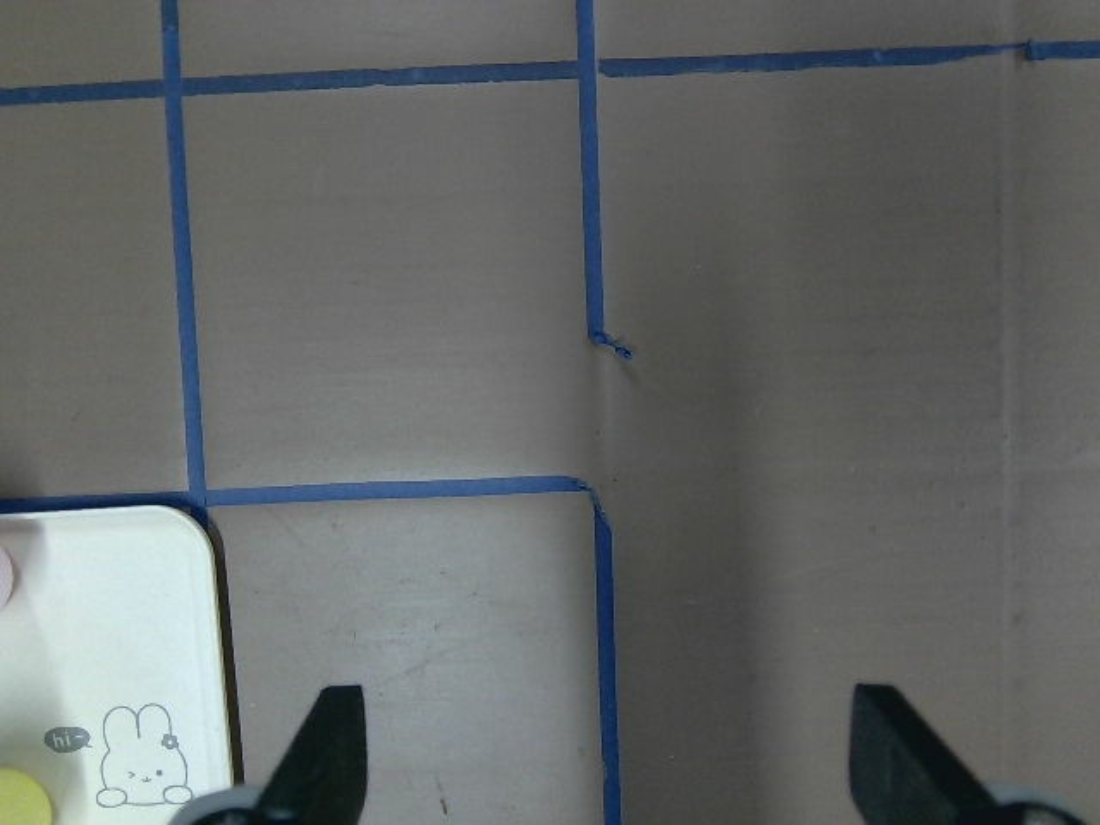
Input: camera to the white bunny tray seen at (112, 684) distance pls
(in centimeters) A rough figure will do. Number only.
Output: 48
